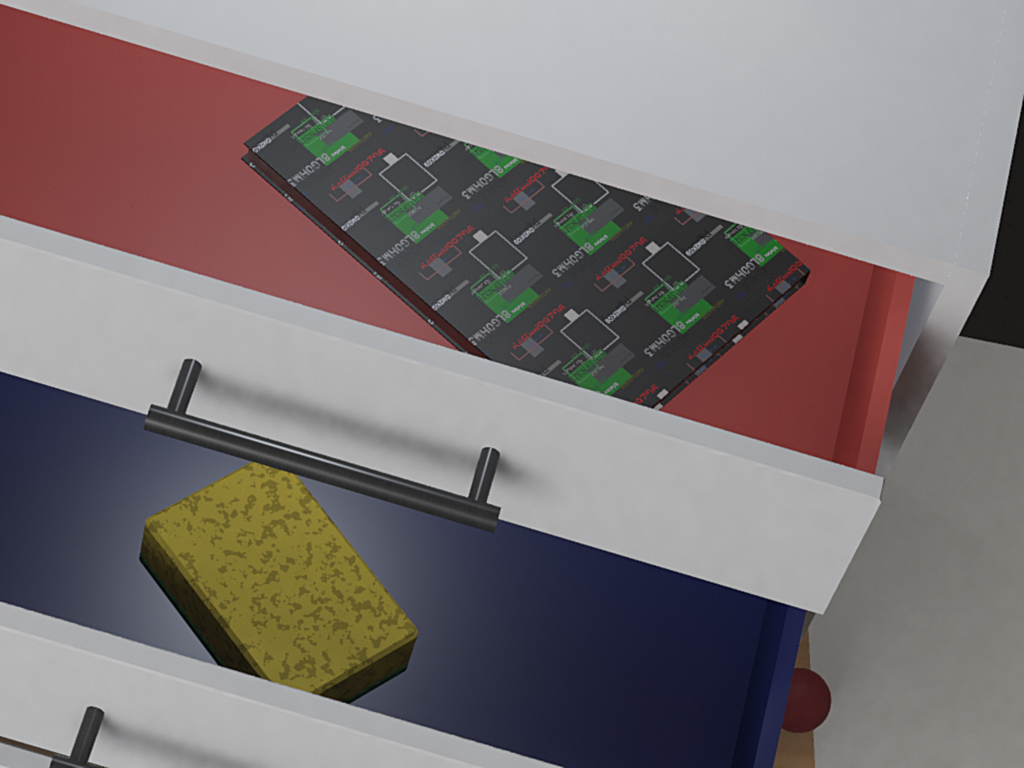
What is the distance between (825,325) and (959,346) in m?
0.605

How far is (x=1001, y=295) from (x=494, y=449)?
177.8 centimetres

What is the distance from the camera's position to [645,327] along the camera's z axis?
1.490 m

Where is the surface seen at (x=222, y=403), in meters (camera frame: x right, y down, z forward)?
(-0.119, 0.008, 1.418)

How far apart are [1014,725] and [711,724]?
0.486m

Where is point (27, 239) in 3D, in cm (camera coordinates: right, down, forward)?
(-19.1, -5.7, 136.2)

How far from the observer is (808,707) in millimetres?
1918

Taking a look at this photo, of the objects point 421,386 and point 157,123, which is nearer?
point 421,386

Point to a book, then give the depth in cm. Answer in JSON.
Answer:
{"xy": [528, 252], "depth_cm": 150.0}

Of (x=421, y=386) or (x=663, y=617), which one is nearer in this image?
(x=421, y=386)

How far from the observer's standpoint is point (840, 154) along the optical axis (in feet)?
4.710

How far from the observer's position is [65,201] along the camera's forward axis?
4.878ft

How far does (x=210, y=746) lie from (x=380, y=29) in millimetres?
305

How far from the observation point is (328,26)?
1425 mm

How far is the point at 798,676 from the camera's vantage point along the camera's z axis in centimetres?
192.4

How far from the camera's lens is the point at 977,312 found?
3100mm

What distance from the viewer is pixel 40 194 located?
4.877ft
